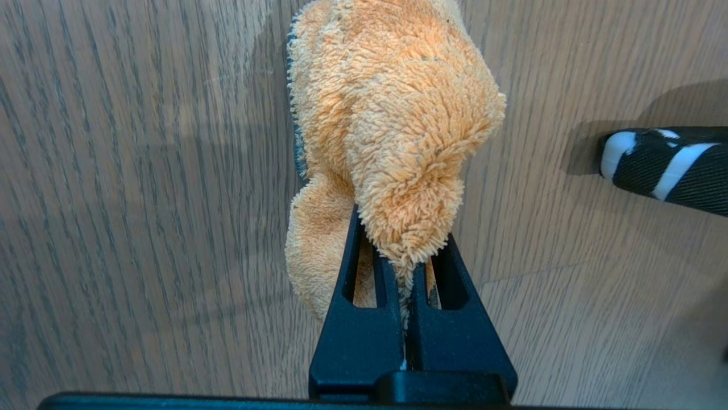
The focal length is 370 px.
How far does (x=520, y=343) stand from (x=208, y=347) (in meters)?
0.255

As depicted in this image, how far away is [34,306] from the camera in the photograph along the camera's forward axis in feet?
0.575

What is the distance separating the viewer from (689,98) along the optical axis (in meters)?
0.268

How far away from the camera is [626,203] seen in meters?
0.293

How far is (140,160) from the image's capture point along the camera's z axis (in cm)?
16.5

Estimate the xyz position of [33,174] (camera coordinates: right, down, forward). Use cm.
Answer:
(-14.1, -1.4, 15.5)

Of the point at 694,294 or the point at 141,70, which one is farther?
the point at 694,294

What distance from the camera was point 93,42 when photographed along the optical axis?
14.5cm

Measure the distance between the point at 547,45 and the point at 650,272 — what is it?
0.256 metres

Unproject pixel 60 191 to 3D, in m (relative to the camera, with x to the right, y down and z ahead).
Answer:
(-0.134, -0.007, 0.160)

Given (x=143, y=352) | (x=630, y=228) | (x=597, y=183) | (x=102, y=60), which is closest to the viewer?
(x=102, y=60)

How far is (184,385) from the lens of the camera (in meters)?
0.218

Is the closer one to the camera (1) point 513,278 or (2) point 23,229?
(2) point 23,229

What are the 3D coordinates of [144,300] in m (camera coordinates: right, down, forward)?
(-0.115, 0.049, 0.191)

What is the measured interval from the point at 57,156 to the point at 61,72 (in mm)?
35

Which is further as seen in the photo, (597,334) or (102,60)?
(597,334)

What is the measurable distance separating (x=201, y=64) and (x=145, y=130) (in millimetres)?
38

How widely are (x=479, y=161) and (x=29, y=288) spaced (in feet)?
0.809

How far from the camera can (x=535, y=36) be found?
0.211 meters

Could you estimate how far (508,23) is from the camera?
0.665 ft

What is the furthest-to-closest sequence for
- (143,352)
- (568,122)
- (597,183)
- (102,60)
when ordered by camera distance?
(597,183)
(568,122)
(143,352)
(102,60)

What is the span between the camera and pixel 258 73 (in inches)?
6.62

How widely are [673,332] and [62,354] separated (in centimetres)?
53.3
